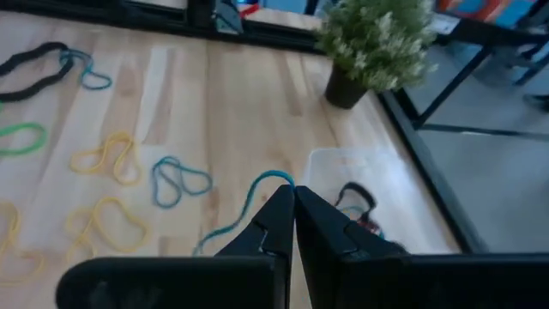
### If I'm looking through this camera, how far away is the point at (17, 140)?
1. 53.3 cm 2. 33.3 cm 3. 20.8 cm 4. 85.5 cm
2. 33.3 cm

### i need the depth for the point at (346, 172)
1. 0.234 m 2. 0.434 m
2. 0.434 m

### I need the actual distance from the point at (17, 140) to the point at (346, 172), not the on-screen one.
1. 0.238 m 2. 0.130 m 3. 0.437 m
3. 0.437 m

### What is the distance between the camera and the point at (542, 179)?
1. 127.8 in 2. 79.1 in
2. 79.1 in

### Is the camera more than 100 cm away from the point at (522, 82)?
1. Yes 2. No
1. Yes

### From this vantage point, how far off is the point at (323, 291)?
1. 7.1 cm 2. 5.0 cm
1. 7.1 cm

